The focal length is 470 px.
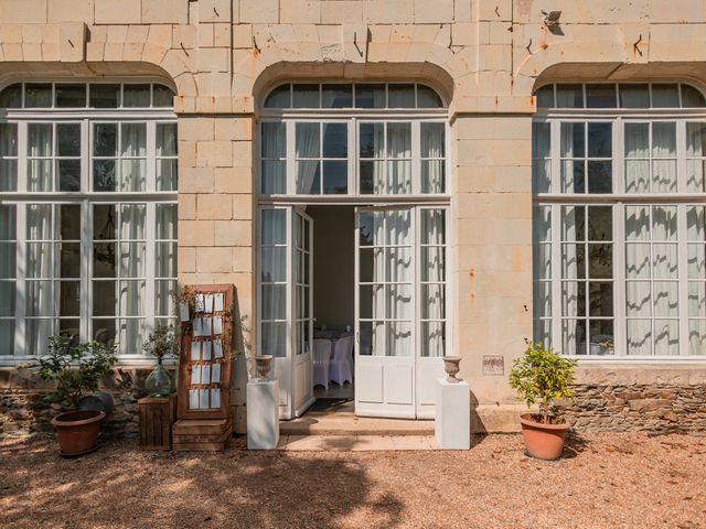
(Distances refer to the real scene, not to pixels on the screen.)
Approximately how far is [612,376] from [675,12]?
3.61 m

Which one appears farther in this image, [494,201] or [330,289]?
[330,289]

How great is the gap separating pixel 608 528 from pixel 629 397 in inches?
77.9

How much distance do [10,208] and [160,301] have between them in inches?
71.6

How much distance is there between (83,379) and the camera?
421 centimetres

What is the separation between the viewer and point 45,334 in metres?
4.73

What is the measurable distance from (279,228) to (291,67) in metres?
1.61

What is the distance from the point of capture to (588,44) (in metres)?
4.54

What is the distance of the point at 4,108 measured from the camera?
15.8 feet

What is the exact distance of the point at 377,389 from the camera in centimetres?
479

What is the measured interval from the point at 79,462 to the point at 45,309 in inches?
65.6

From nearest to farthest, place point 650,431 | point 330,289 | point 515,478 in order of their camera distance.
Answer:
1. point 515,478
2. point 650,431
3. point 330,289

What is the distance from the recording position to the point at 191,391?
424 centimetres

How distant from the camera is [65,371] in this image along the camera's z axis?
4.18m

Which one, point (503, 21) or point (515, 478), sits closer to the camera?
point (515, 478)

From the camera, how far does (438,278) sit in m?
4.78

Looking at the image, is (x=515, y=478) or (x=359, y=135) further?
(x=359, y=135)

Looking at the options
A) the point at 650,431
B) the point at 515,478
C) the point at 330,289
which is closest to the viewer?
the point at 515,478

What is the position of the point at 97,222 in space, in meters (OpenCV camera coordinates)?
(-2.62, -0.44, 4.77)

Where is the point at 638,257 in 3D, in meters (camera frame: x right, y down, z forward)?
(2.93, -0.07, 4.79)

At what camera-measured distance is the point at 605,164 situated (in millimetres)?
4812

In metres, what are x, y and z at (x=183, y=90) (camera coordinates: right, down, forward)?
(-1.64, -1.68, 4.52)

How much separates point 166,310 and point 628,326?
470cm
